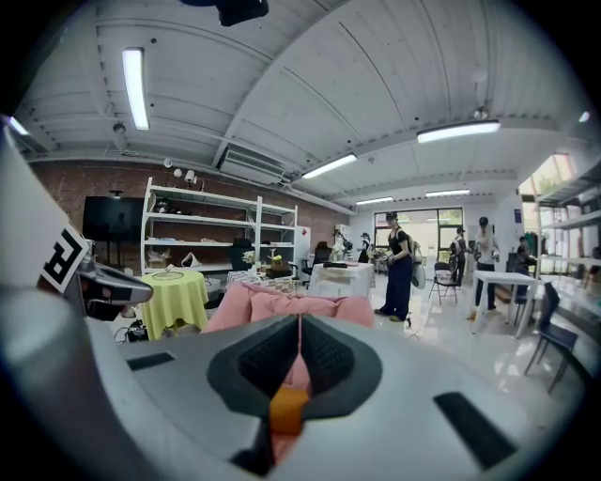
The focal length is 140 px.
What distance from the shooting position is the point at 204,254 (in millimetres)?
2489

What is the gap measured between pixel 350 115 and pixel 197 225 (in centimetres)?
320.8

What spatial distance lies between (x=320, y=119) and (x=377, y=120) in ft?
2.744

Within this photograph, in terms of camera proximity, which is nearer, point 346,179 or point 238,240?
point 238,240

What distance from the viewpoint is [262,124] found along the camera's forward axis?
1.755 m

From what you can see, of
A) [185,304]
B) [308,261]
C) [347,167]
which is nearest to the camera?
[185,304]

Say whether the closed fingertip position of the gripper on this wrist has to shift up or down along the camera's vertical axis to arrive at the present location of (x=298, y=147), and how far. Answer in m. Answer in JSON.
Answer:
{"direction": "up", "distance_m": 1.813}

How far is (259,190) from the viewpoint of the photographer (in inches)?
130.26

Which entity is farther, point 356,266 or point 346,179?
point 346,179

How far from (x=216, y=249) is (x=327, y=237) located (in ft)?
11.868

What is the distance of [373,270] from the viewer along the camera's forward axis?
198.9 centimetres

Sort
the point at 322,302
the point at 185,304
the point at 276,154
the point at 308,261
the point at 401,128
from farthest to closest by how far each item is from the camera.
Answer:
the point at 308,261
the point at 276,154
the point at 401,128
the point at 185,304
the point at 322,302

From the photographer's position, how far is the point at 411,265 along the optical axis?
1.634 m

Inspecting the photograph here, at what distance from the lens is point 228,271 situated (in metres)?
2.727

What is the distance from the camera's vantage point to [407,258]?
5.412ft

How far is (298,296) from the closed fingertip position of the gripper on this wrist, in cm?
54.0

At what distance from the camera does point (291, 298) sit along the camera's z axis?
59.8 centimetres

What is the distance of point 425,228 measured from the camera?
3857 millimetres

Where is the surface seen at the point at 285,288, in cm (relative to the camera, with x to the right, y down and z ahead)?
(-19.5, 54.1, 157.7)

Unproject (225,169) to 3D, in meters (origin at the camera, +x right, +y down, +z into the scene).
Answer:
(-1.565, -1.470, 2.492)

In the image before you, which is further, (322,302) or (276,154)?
(276,154)

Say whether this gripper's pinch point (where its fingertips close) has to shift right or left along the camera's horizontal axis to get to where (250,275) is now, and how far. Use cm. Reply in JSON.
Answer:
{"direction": "left", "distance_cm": 61.2}

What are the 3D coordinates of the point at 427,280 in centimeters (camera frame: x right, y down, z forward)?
(404.1, 125.0, 363.3)

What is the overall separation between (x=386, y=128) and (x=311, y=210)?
3.163 m

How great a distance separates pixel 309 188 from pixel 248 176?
80.97 inches

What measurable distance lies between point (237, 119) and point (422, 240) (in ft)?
18.713

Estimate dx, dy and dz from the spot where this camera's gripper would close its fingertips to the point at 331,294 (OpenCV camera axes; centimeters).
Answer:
(37.0, 60.7, 159.0)
